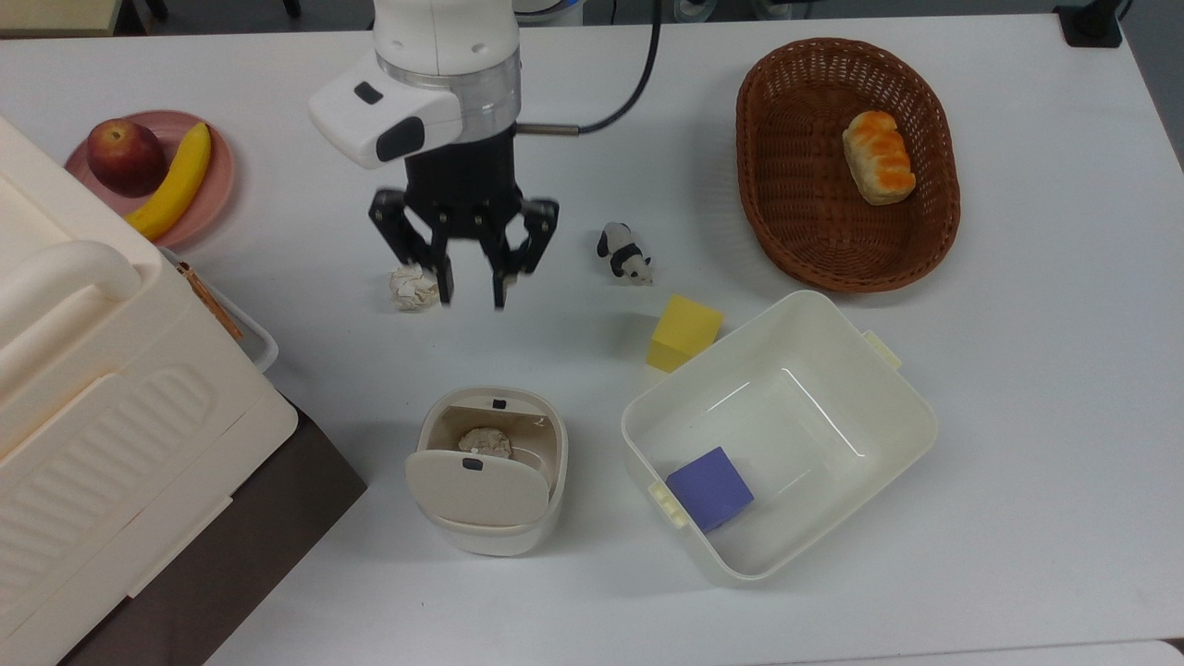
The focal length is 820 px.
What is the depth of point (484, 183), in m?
0.549
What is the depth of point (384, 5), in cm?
45.7
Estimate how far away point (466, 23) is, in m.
0.460
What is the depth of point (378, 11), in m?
0.471
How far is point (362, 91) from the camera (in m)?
0.491
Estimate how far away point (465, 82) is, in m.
0.482
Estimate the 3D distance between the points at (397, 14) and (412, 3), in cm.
1.6
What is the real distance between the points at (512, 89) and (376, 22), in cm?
8.8
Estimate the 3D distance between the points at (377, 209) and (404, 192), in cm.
2.4
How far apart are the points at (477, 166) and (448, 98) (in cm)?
6.1
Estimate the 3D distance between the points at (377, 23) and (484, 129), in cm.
8.5
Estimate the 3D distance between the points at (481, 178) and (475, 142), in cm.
2.4
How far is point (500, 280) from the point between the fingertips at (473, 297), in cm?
4.1
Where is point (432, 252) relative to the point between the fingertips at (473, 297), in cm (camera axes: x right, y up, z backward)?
-2.4, 3.1, 5.1
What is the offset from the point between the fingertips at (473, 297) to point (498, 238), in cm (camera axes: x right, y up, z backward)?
2.6, 4.3, 5.2
